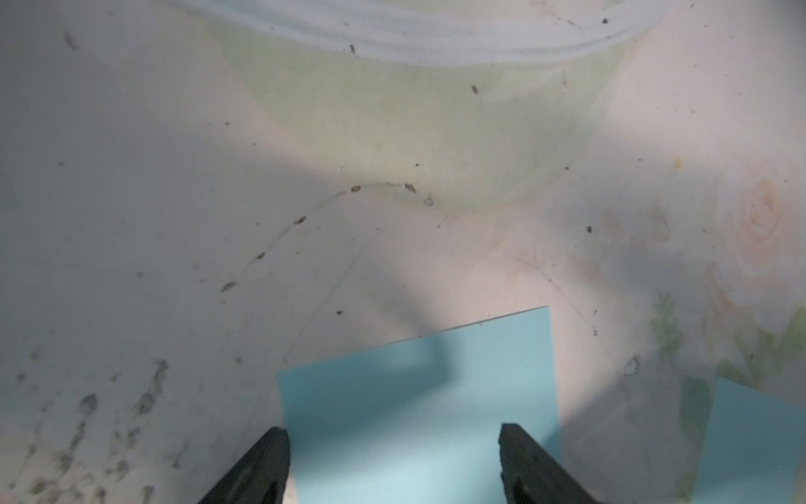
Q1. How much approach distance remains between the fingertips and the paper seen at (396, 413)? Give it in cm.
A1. 1.2 centimetres

